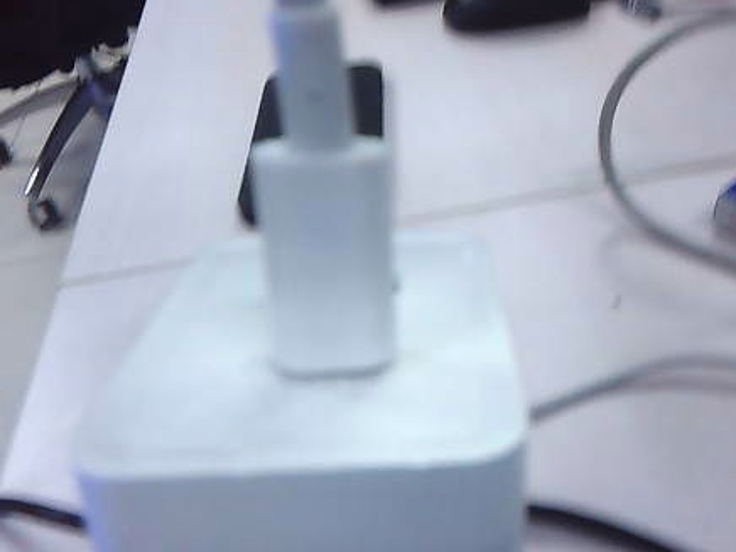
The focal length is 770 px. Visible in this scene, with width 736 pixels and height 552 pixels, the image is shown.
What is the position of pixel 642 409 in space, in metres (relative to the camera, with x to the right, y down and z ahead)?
(0.116, 0.056, 0.317)

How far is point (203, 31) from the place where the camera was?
677 mm

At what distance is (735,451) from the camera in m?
0.295

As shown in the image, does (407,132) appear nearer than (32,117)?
Yes

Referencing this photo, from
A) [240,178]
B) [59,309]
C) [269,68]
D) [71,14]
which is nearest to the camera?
[59,309]

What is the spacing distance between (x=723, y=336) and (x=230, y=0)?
0.558 meters

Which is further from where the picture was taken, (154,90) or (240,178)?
(154,90)

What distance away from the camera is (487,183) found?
0.452 metres

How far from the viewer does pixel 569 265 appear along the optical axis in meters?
0.387

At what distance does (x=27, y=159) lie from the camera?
207.3 centimetres

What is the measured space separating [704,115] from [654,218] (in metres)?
0.109

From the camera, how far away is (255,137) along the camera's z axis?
516 mm

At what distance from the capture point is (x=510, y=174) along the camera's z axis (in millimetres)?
454

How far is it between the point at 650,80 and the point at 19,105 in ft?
6.305

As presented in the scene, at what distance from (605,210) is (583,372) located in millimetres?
118

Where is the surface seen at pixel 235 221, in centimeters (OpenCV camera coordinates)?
(-7.8, -3.2, 46.3)

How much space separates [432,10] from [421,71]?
0.344ft

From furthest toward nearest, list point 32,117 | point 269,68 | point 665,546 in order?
point 32,117 → point 269,68 → point 665,546

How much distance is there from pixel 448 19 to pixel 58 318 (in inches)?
14.26

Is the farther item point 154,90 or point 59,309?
point 154,90

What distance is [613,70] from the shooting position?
525mm

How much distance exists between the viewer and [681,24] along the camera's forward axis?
0.556 metres

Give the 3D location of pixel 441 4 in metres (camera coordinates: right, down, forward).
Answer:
(0.062, -0.232, 0.647)
